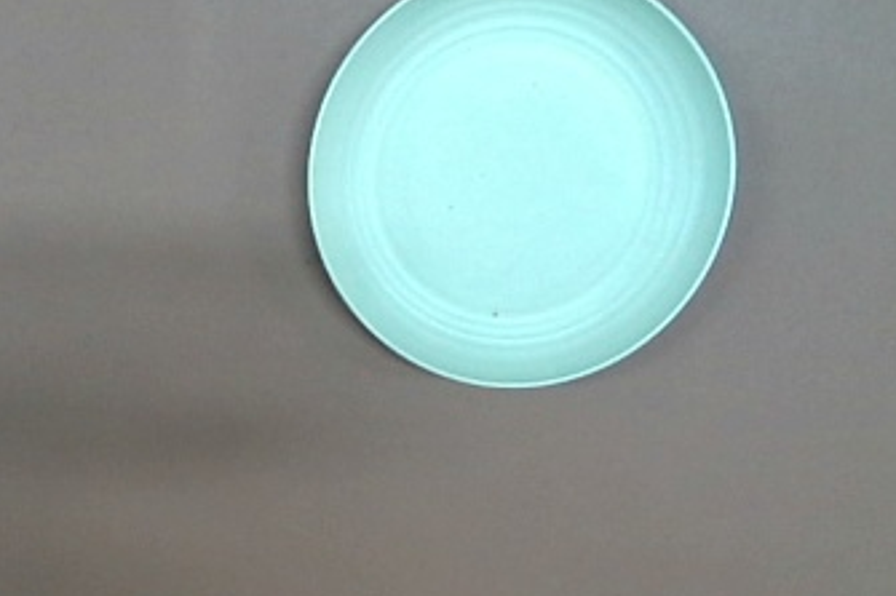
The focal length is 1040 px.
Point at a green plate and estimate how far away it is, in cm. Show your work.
Location: (520, 172)
Edges: (308, 172), (736, 172)
Size in pixels = 736 - 308 = 428 px
Real size ~ 23.0 cm
Depth = focal length * real size / size in pixels = 1040 * 23.0 / 428 = 55.9 cm
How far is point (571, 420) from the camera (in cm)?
60.6
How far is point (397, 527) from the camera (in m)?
0.632
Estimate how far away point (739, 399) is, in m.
0.596
